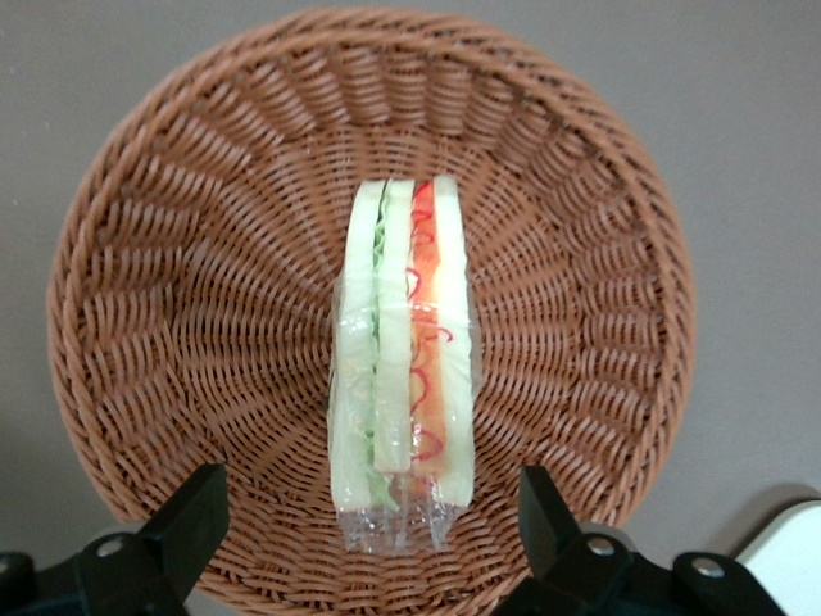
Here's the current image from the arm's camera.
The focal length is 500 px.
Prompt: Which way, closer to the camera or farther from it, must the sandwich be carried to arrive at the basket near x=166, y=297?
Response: Farther.

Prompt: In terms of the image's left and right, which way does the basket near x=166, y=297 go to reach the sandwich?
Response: Right.

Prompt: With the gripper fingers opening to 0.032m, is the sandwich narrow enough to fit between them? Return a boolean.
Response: False

